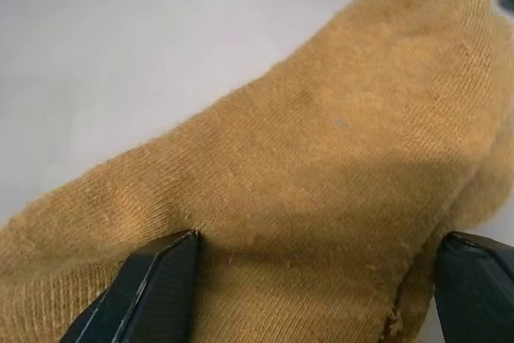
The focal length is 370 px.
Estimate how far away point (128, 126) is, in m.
0.11
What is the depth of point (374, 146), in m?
0.10
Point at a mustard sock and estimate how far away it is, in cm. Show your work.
Pixel: (294, 199)
Edges: (24, 208), (498, 208)
Size in the image = 498 - 24 = 474 px
Physical size: about 13.0 cm
Depth = focal length * physical size / size in the image = 370 * 13.0 / 474 = 10.1 cm
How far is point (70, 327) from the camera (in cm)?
6.1
